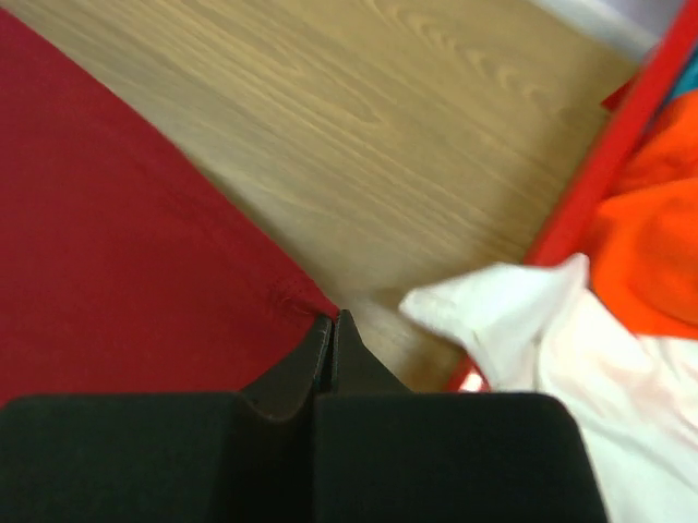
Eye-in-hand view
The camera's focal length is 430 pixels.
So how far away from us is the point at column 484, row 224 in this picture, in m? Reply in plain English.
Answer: From the lens, the point at column 484, row 224 is about 0.286 m away.
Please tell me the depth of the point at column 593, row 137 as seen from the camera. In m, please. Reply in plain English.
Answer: The point at column 593, row 137 has a depth from the camera of 0.292 m.
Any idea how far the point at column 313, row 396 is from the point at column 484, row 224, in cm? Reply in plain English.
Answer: As the crow flies, the point at column 313, row 396 to the point at column 484, row 224 is 23.3 cm.
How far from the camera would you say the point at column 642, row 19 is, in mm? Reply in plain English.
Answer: Looking through the camera, the point at column 642, row 19 is about 295 mm away.
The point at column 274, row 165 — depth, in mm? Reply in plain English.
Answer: From the lens, the point at column 274, row 165 is about 286 mm away.
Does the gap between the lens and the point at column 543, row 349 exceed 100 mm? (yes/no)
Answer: yes
